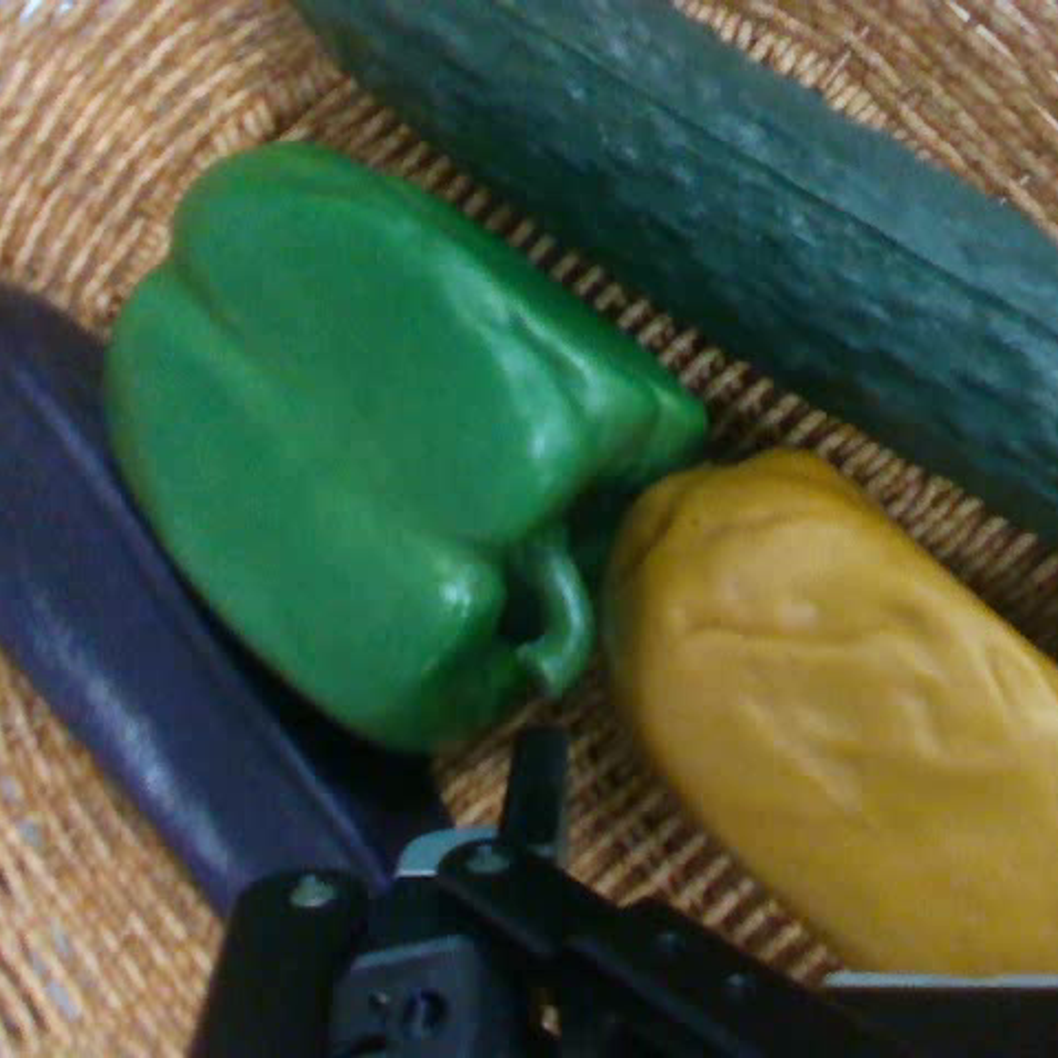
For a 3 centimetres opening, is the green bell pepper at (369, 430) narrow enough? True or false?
False.
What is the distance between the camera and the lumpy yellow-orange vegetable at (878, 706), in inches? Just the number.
6.5
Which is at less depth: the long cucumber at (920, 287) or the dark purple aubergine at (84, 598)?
long cucumber
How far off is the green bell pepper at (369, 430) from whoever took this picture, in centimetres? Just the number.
18.2
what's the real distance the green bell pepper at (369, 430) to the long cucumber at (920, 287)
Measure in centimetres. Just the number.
7.6
